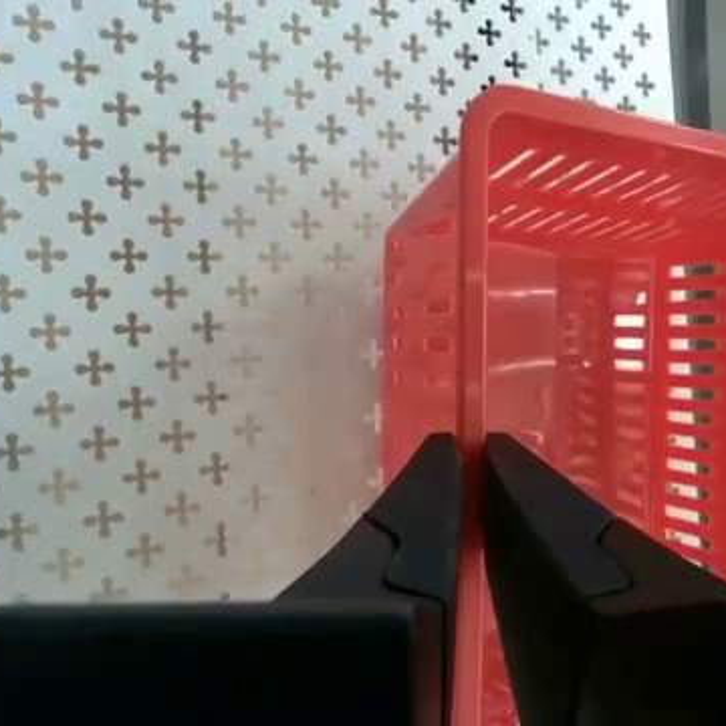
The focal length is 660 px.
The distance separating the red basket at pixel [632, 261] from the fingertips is 13 centimetres.
